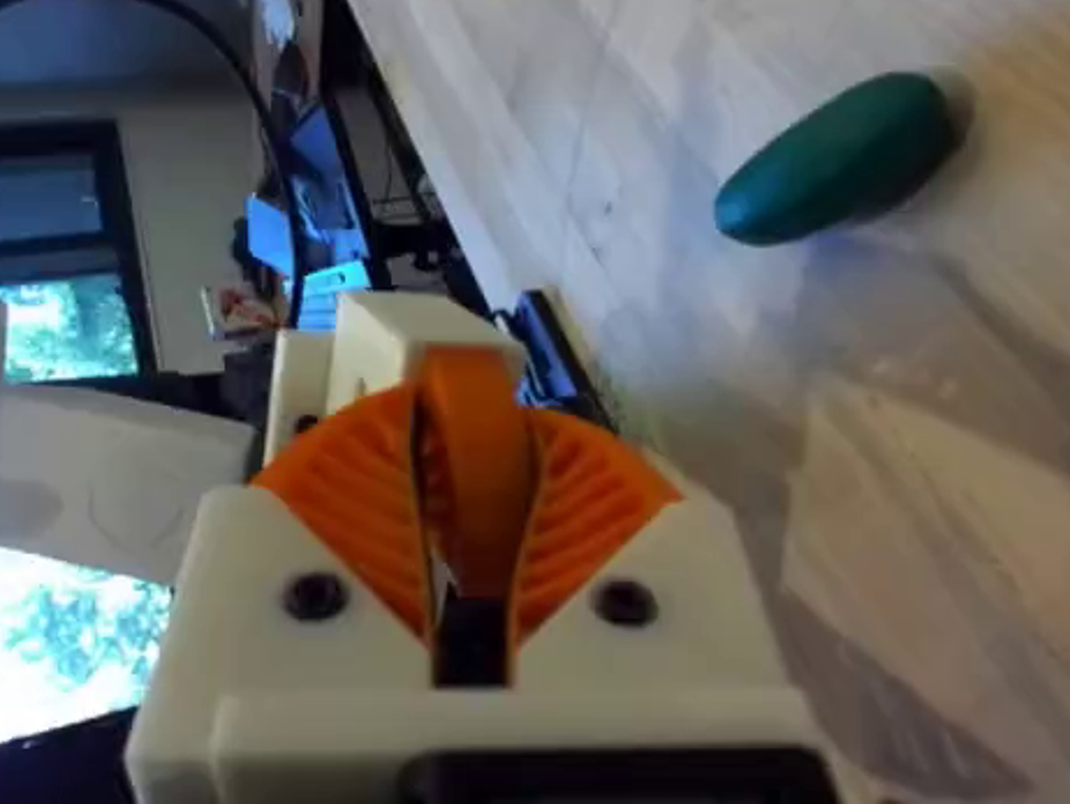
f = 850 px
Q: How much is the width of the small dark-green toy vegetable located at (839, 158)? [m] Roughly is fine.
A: approximately 0.04 metres
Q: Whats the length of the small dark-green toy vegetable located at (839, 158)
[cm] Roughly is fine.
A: approximately 8 centimetres
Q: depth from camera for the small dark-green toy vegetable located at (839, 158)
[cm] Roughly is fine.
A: approximately 24 centimetres
